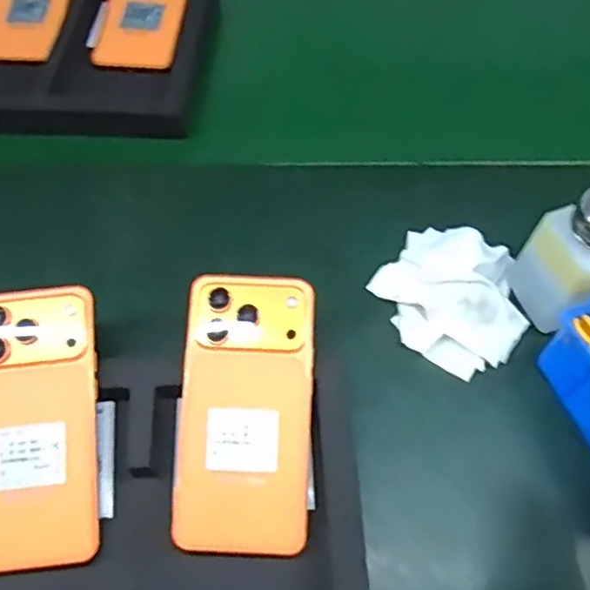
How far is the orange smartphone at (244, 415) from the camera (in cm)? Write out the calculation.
Edge pixels: (251, 277), (237, 554)
Actual size parallel to the image plane ≈ 16.7 cm
Size in pixels = √((251 - 237)² + (554 - 277)²) = 277 px
Focal length ≈ 640 px
Depth = focal length × actual size / size in pixels = 640 × 16.7 / 277 = 38.6 cm
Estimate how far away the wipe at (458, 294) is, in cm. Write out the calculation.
Edge pixels: (380, 266), (511, 353)
Actual size parallel to the image plane ≈ 11.1 cm
Size in pixels = √((511 - 380)² + (353 - 266)²) = 157 px
Depth = focal length × actual size / size in pixels = 640 × 11.1 / 157 = 45.2 cm
